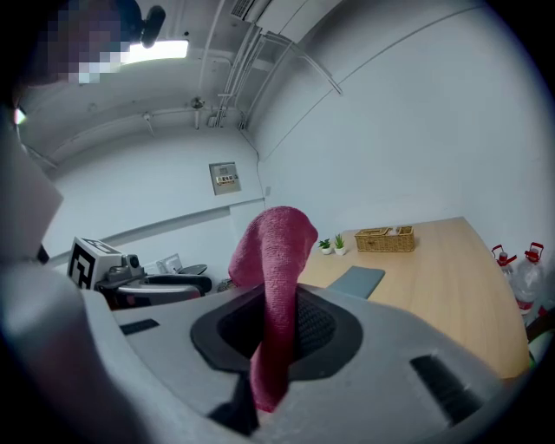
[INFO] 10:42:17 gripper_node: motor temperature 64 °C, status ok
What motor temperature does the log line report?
64 °C
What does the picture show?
A wide-angle view from a gripper with a pink cloth in it, in a white room with a wooden table that has a wicker basket and small green plants on it.
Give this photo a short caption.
Gripper holding a pink cloth
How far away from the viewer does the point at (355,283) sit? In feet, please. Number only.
1.4
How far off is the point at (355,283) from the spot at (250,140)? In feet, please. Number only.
9.8
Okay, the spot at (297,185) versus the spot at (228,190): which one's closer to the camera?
spot at (297,185)
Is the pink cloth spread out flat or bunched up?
It is bunched up and hanging from the gripper.
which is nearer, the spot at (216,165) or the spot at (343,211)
spot at (343,211)
